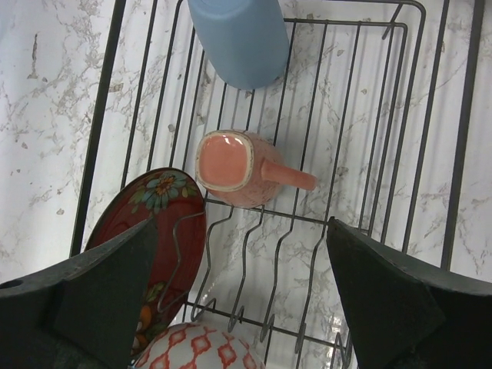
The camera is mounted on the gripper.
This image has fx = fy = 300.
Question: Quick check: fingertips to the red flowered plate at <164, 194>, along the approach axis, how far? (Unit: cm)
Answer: 8.3 cm

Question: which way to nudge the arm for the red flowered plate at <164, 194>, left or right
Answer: Left

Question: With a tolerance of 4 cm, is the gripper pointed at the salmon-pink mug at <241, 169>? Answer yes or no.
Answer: Yes

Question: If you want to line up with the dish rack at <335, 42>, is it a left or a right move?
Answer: Right

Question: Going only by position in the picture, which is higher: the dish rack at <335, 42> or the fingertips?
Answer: The dish rack at <335, 42>

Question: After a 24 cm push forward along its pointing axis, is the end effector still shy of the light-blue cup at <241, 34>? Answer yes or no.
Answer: No

